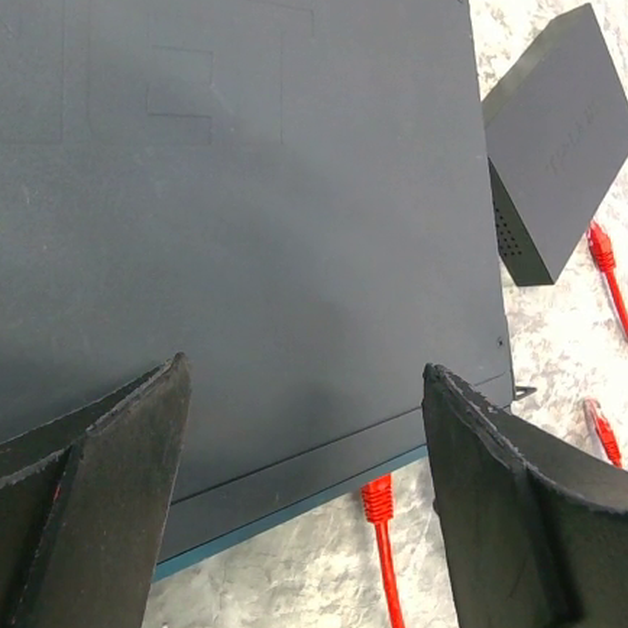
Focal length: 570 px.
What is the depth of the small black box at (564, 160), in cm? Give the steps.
Real span ≈ 14.1 cm
Endpoints: (549, 23), (574, 246)
Span in pixels = √((574 - 549)² + (246 - 23)²) = 224 px
Distance from the camera = focal length · real span / span in pixels = 570 · 14.1 / 224 = 35.9 cm
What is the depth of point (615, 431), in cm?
41.5
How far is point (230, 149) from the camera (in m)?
0.178
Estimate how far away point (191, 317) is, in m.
0.169
